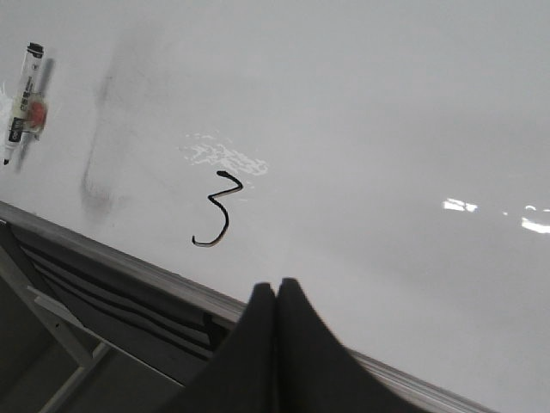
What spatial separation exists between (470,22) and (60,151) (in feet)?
1.32

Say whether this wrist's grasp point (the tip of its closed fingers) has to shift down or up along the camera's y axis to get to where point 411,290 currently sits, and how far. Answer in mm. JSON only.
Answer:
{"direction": "down", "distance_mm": 32}

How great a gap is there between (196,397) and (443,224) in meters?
0.24

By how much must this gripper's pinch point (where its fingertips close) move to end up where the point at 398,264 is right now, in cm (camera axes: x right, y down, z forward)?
(8.3, 1.5, 17.6)

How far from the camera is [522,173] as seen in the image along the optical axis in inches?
10.04

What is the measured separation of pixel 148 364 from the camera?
0.75m

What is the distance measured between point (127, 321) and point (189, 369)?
0.12 m

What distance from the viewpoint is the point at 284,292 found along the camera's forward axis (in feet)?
0.34

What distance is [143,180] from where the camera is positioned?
0.40 m

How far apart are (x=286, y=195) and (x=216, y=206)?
0.07 m

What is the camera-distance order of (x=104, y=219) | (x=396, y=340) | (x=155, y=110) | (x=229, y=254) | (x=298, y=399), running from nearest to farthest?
(x=298, y=399)
(x=396, y=340)
(x=229, y=254)
(x=155, y=110)
(x=104, y=219)

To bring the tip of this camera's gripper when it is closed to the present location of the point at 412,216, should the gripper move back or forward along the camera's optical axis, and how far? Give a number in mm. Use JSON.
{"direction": "forward", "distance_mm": 170}

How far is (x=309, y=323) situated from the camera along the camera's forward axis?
8.9 cm

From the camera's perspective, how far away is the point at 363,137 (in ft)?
0.98

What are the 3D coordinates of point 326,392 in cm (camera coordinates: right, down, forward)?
(0.7, 3.0, 6.6)

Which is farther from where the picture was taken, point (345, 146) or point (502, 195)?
point (345, 146)

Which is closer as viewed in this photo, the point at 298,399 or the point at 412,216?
the point at 298,399

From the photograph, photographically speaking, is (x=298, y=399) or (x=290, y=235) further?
(x=290, y=235)

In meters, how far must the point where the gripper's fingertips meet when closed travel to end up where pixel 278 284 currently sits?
0.23

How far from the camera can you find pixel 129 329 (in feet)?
2.16

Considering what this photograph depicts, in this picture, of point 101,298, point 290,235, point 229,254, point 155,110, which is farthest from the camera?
point 101,298

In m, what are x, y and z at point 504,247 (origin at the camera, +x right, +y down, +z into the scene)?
(0.140, 0.031, 0.263)

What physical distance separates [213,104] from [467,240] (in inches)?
8.86

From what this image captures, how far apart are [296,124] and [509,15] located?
5.97 inches

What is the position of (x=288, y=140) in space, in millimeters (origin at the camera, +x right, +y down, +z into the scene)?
(8, -44, 328)

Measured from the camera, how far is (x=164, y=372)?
2.384ft

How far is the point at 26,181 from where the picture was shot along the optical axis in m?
0.48
